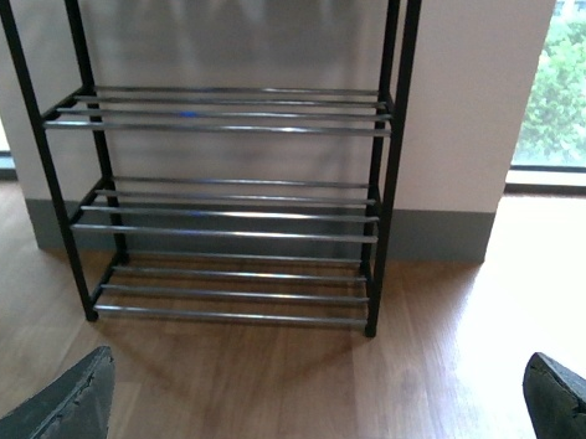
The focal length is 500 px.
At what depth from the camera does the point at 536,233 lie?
1.156 meters

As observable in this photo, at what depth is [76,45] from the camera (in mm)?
825

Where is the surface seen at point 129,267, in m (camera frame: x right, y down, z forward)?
(-0.324, 0.095, 0.968)

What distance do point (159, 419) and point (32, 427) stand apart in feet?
2.227

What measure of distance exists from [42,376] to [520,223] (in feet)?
3.497

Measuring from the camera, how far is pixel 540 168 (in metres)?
1.384

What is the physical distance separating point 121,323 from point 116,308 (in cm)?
2.9

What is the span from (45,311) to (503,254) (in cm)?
93.2

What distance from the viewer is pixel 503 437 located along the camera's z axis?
667 millimetres

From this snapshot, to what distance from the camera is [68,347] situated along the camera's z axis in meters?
0.800

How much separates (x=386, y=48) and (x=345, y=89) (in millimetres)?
104

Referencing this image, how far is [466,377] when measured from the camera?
2.494 feet

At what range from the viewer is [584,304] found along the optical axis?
92.6 cm

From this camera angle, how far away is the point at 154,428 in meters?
0.668

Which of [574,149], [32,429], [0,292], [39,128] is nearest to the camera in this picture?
[32,429]

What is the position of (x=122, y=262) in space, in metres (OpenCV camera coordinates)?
(-0.351, 0.088, 1.002)

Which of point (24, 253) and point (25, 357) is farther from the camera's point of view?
point (24, 253)

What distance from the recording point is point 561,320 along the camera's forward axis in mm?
884

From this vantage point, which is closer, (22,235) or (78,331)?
(78,331)

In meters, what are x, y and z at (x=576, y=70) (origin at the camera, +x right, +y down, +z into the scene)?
(0.700, -0.369, 1.260)

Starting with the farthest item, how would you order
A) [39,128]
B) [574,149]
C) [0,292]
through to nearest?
[574,149]
[0,292]
[39,128]

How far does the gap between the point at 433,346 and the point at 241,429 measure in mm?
351

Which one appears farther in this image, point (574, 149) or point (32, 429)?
point (574, 149)
